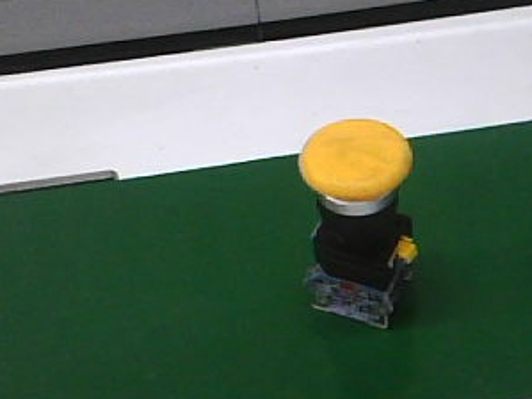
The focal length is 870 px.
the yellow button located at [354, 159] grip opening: 3.8 centimeters
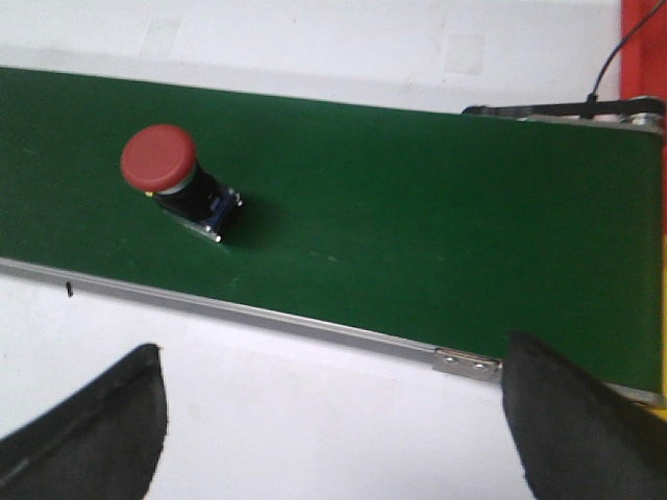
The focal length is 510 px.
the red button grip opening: 3.5 centimeters
